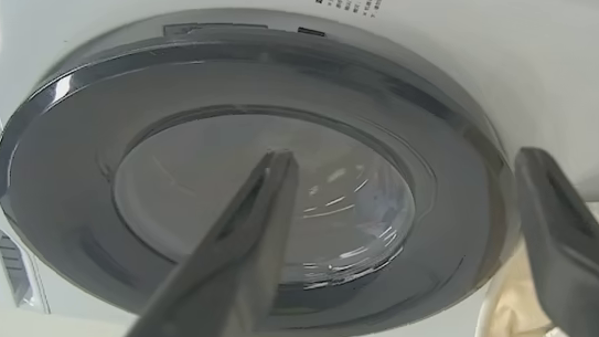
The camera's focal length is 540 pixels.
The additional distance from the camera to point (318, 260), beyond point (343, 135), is 20.6 cm.
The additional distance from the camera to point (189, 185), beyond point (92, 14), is 16.1 cm.
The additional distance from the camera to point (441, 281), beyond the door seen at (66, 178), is 8.1 cm.
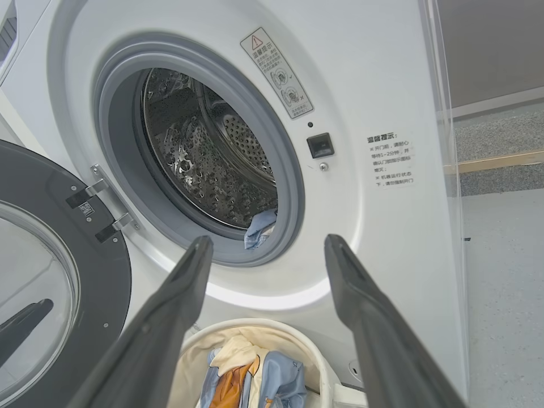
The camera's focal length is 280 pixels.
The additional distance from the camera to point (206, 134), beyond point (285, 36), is 50.4 cm.
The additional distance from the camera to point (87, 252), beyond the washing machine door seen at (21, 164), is 6.2 cm.
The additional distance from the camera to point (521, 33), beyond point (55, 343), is 35.6 cm.
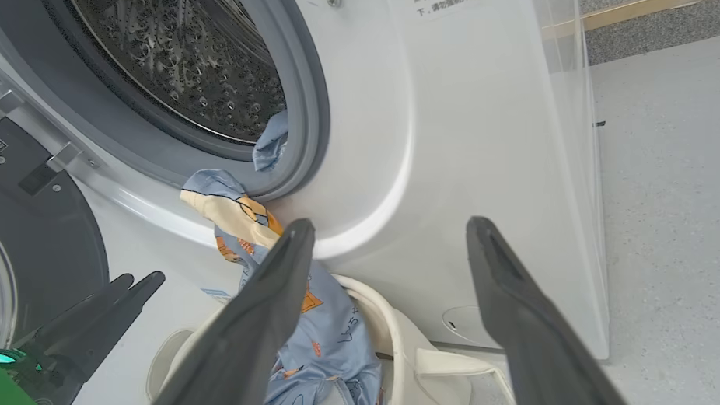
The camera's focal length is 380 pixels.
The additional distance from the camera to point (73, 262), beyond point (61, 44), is 6.6 cm.
